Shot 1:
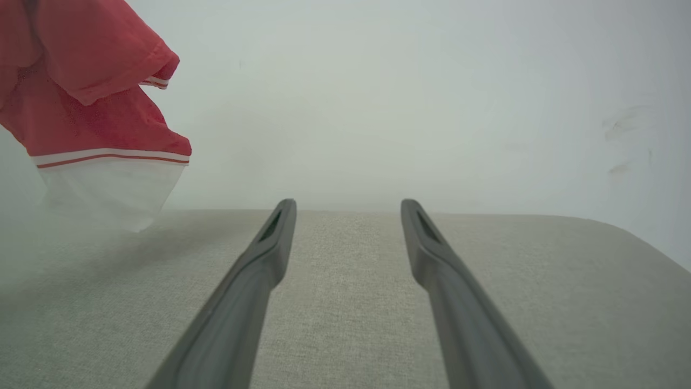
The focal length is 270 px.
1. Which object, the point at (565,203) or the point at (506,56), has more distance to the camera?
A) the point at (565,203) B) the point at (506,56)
A
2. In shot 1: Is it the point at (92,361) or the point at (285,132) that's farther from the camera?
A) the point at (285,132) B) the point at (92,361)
A
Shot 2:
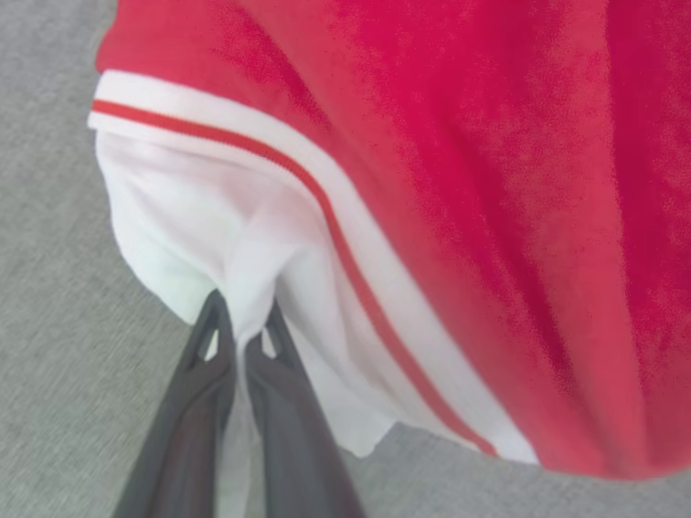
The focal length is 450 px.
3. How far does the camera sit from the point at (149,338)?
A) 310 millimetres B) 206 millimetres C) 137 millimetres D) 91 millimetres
C
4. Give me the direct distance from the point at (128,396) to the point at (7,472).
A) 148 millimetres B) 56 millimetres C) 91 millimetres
B
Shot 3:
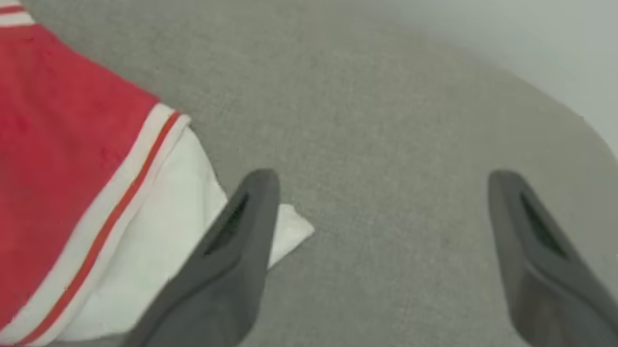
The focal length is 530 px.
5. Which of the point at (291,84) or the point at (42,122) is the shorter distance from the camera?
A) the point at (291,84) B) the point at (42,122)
B
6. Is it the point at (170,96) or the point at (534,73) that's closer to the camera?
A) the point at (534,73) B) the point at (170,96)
B
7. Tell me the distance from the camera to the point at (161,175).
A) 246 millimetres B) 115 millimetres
A
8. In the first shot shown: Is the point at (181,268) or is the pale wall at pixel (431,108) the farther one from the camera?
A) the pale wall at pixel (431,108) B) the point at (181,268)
A
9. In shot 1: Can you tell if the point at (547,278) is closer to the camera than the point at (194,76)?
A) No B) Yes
B
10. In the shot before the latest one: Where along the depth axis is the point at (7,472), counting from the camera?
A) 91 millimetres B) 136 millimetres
B
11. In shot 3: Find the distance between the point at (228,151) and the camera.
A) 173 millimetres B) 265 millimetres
B
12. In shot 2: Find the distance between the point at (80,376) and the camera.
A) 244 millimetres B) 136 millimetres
B
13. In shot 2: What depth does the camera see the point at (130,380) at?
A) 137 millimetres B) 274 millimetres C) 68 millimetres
A
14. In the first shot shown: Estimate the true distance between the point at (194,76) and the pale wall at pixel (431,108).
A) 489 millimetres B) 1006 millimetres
A
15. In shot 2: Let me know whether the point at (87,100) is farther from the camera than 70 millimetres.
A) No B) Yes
B
